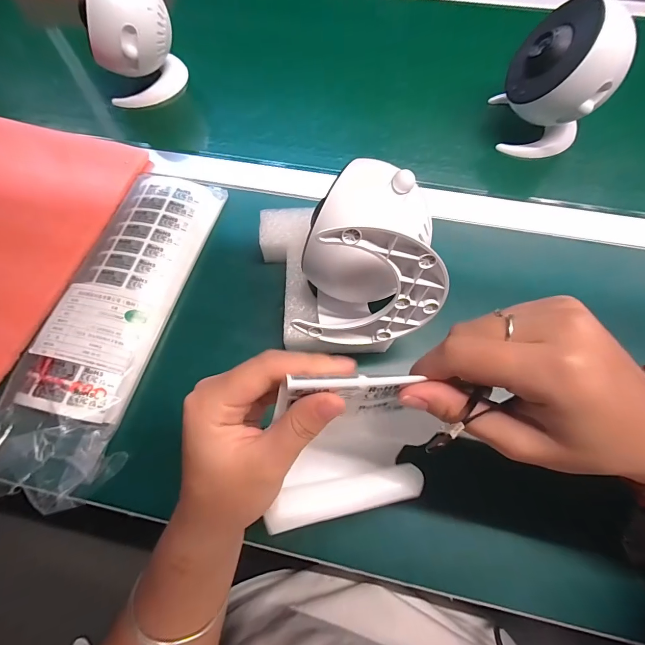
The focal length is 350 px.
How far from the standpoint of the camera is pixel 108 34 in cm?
40.1

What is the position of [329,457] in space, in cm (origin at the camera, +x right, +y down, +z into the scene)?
(0.5, 9.3, 24.9)

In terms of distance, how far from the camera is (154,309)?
13.97 inches

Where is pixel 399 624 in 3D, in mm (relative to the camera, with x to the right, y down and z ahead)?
(66, 259, 314)

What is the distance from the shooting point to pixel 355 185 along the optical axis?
0.832 feet

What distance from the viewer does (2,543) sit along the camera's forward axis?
1.02 metres

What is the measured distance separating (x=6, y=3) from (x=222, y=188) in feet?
2.67

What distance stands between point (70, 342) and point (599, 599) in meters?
0.48

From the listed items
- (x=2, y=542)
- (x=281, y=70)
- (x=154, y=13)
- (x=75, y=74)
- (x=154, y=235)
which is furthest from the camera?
(x=2, y=542)

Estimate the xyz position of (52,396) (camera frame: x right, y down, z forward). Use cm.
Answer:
(-23.2, 6.2, 30.9)

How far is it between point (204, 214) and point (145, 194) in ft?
0.24

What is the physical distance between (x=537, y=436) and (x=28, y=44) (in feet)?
3.98

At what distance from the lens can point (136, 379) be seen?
1.116 ft

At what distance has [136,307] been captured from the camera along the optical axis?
0.34 metres

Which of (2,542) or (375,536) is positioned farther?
(2,542)

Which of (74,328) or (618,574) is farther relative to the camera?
(74,328)

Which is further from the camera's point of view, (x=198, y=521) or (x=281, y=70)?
(x=281, y=70)

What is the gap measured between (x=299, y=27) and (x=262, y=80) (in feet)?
0.32

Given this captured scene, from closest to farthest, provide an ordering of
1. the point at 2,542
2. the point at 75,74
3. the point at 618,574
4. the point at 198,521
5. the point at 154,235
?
1. the point at 198,521
2. the point at 618,574
3. the point at 154,235
4. the point at 75,74
5. the point at 2,542

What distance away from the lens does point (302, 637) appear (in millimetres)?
269

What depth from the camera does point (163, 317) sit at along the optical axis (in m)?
0.36

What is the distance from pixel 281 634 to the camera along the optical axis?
0.914ft

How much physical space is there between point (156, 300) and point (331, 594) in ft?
1.09
